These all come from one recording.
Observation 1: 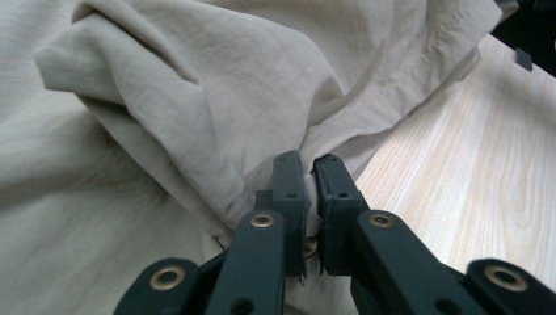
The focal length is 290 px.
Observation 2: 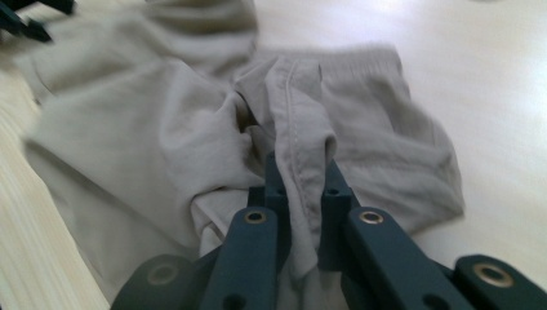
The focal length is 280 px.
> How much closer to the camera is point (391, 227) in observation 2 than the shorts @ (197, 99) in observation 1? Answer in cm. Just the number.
2.4
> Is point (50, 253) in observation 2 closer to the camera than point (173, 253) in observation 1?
no
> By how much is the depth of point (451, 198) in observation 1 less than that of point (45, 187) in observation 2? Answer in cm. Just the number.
4.7
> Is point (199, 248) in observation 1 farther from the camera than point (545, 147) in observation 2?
no
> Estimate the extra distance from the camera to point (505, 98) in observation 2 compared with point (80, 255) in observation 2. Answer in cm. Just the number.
4.2
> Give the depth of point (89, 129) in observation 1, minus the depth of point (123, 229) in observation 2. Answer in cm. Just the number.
-6.9
